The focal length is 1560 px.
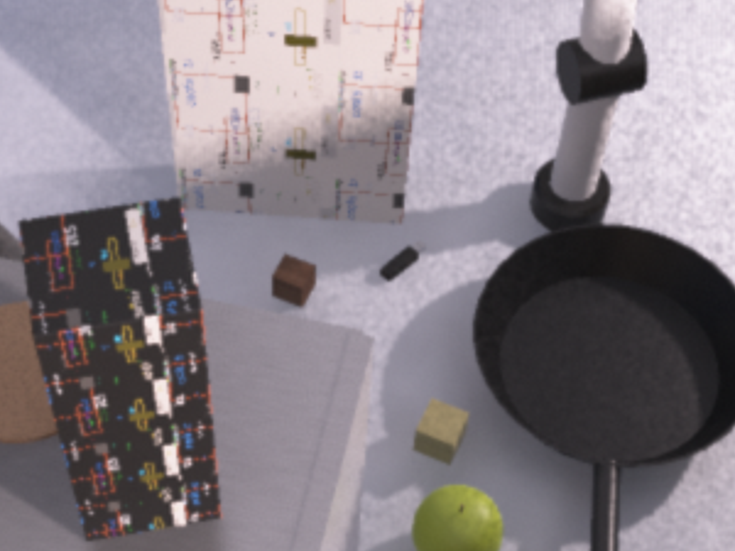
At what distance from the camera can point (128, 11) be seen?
60.84 inches

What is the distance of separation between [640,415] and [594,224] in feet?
0.575

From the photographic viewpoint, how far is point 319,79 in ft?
4.124

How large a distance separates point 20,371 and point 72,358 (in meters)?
0.209

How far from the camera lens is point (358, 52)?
4.034 feet

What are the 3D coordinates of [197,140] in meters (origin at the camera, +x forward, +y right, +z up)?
(1.327, -0.145, 0.114)

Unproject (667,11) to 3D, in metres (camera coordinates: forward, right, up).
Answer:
(1.573, 0.298, 0.262)

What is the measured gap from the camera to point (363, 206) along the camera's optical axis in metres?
1.387

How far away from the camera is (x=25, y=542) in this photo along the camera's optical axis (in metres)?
0.813

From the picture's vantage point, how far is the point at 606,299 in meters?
1.361

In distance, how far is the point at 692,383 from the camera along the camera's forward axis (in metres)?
1.315

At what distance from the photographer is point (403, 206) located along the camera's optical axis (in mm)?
1384
